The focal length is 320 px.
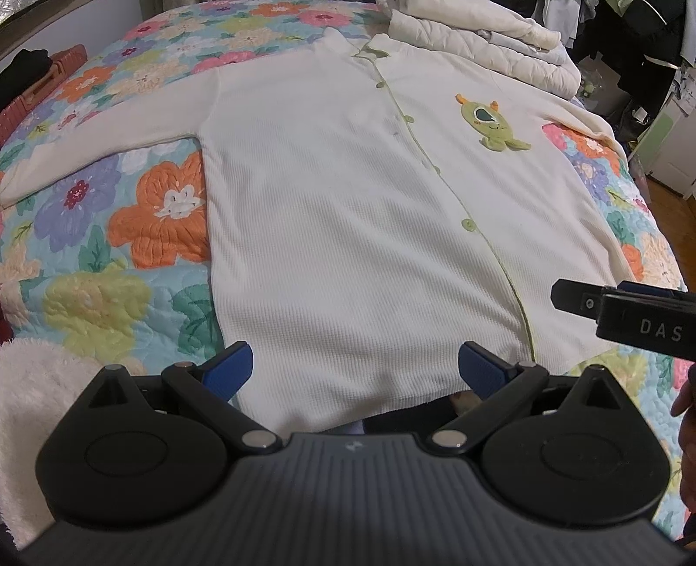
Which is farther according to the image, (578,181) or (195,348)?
(578,181)

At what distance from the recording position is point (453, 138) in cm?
42.7

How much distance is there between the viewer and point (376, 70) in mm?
505

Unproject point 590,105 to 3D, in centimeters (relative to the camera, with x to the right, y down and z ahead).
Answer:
(130.0, -92.3, 124.4)

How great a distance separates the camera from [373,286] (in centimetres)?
28.6

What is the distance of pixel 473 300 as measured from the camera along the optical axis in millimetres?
269

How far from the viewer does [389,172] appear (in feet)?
1.224

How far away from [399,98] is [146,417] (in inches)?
20.87

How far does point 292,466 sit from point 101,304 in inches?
12.26

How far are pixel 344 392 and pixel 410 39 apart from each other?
71.9 centimetres

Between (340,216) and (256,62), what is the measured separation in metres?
0.412

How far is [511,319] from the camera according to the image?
262mm

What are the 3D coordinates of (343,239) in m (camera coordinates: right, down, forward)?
(-0.008, -0.033, 0.311)

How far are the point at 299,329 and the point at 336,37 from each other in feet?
1.957

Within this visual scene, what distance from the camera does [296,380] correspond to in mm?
239

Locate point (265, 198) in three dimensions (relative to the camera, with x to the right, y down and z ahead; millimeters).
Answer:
(-91, -80, 329)

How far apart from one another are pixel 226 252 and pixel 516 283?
0.274 meters

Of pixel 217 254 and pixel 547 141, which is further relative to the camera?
pixel 547 141

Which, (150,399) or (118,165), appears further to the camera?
(118,165)

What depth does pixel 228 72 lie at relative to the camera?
475 millimetres

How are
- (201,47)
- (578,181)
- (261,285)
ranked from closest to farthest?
1. (261,285)
2. (578,181)
3. (201,47)

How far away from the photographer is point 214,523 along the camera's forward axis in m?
0.037

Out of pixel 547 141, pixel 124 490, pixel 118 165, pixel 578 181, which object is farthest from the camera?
pixel 547 141
